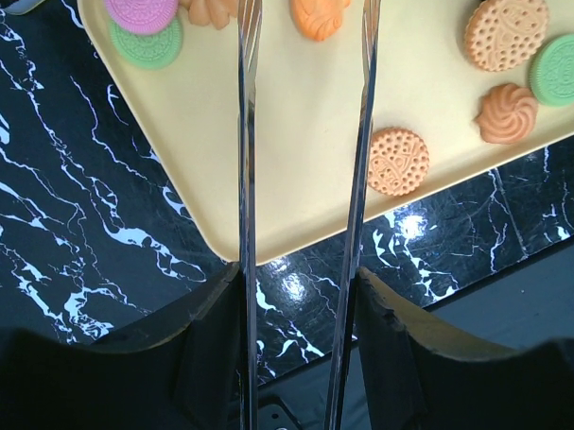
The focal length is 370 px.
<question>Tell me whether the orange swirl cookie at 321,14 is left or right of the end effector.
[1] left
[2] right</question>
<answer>2</answer>
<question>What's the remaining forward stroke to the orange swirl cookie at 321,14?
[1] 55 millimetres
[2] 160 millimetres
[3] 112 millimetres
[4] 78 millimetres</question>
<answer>2</answer>
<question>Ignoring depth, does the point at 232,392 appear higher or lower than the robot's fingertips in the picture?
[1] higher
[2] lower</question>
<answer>2</answer>
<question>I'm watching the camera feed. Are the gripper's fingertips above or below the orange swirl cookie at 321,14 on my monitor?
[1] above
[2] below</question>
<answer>2</answer>
